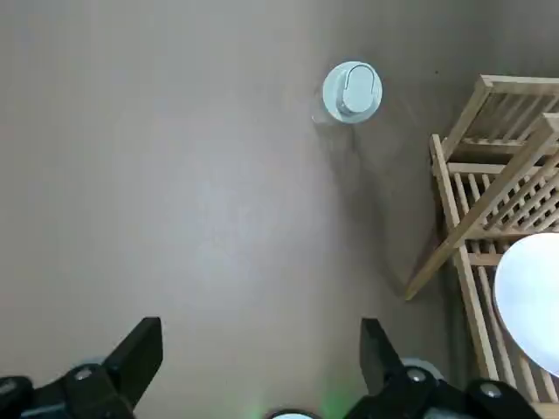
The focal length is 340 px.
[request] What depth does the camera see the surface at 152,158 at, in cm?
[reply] 58.8 cm
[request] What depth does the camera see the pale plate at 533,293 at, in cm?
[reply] 44.6 cm
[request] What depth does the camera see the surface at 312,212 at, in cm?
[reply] 60.9 cm
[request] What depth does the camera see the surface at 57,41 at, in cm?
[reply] 54.5 cm
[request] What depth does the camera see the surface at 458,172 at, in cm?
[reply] 54.6 cm
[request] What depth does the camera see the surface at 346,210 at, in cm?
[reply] 60.7 cm
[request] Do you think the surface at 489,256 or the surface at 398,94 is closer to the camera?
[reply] The surface at 489,256
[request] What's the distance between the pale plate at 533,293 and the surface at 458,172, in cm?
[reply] 20.6 cm
